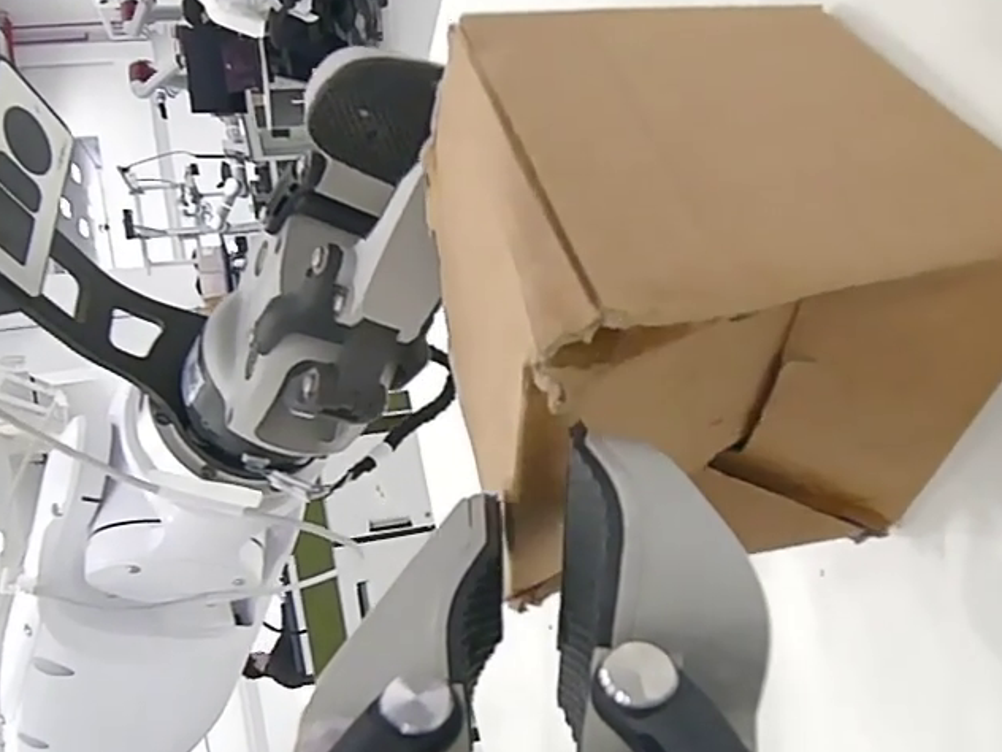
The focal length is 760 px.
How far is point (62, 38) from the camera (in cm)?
500.7
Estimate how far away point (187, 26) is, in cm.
285.5
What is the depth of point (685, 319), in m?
0.100
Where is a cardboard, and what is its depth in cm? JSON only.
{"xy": [723, 240], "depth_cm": 10.7}
